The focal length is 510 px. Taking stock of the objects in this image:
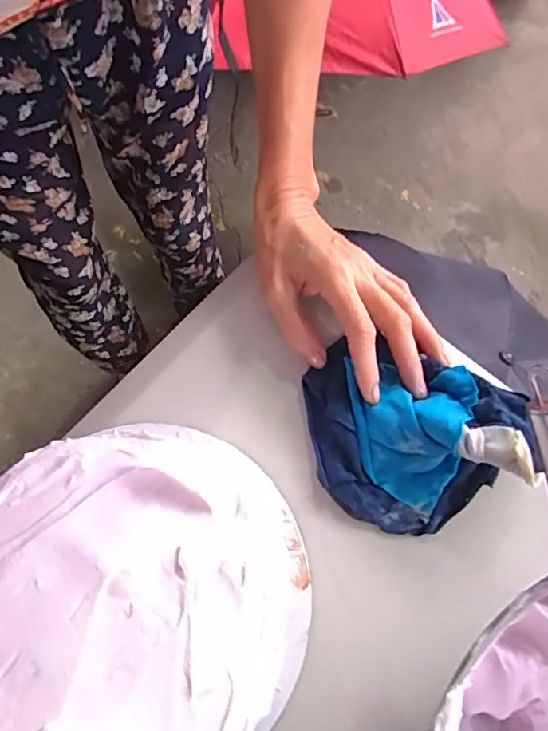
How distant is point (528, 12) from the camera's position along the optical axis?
145.9cm

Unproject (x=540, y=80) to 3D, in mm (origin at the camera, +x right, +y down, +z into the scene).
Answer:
(703, -753, 1317)

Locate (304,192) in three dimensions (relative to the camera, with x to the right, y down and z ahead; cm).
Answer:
(2.1, -11.7, 34.2)

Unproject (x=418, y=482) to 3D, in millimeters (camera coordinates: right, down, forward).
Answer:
(85, 69, 300)

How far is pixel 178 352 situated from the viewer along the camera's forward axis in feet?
1.123

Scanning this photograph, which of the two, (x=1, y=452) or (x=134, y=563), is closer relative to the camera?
(x=134, y=563)

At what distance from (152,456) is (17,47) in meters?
0.349

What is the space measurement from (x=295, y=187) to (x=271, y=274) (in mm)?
63

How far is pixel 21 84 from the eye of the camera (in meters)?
0.405

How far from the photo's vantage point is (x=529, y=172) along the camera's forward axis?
1222mm

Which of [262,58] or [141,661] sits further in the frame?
[262,58]

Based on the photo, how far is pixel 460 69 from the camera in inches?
50.58

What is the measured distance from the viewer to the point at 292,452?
0.317 m

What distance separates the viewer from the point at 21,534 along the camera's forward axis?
224mm

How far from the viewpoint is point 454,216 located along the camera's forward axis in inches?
46.66

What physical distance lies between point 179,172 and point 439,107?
965 millimetres

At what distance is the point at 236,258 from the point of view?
117.8 cm

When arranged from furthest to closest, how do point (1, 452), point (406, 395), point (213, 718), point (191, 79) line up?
point (1, 452), point (191, 79), point (406, 395), point (213, 718)

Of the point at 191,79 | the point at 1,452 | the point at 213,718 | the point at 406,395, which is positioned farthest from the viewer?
the point at 1,452

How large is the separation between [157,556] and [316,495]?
0.117 meters

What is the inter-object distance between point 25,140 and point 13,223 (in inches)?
3.70

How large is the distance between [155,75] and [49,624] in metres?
0.434

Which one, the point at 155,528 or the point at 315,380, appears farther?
the point at 315,380
